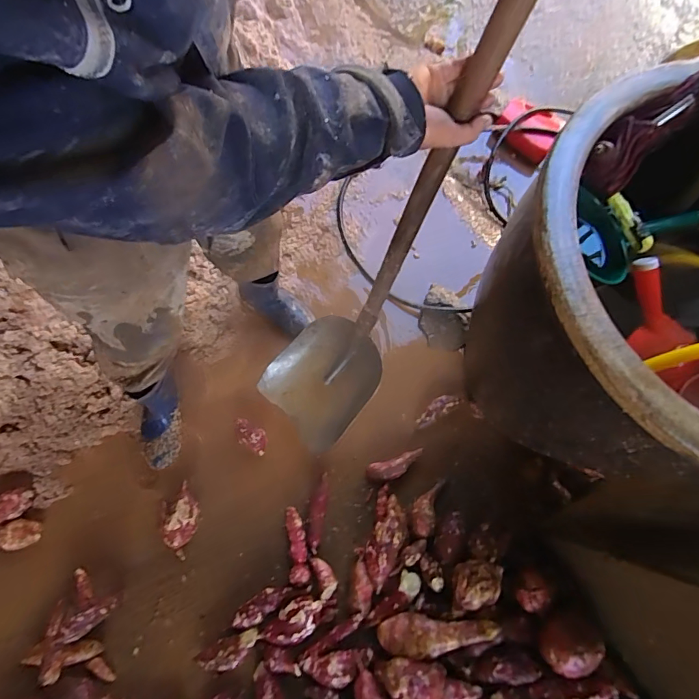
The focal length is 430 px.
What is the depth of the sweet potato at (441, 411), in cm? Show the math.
Edge pixels: (416, 423), (458, 397)
Real size ≈ 14.5 cm
Size in pixels = √((458 - 416)² + (423 - 397)²) = 49 px
Distance from the camera = focal length · real size / size in pixels = 430 · 14.5 / 49 = 127.2 cm
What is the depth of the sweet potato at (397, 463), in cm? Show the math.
Edge pixels: (365, 470), (422, 452)
Real size ≈ 16.3 cm
Size in pixels = √((422 - 365)² + (470 - 452)²) = 60 px
Distance from the camera = focal length · real size / size in pixels = 430 · 16.3 / 60 = 116.8 cm
